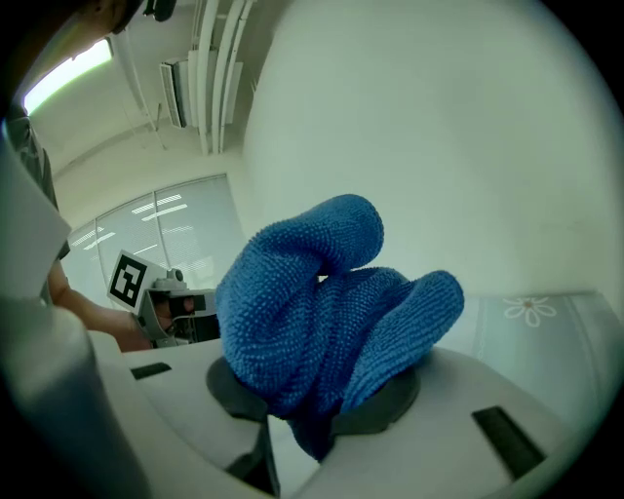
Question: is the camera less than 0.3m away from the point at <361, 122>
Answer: no

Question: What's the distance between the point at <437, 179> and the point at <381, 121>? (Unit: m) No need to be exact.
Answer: 0.25m

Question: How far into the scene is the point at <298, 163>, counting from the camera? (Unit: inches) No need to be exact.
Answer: 31in

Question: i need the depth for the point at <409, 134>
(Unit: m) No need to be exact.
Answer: 0.31m

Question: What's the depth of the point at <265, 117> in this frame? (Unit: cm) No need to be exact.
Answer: 95cm

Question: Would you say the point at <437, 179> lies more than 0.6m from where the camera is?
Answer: no

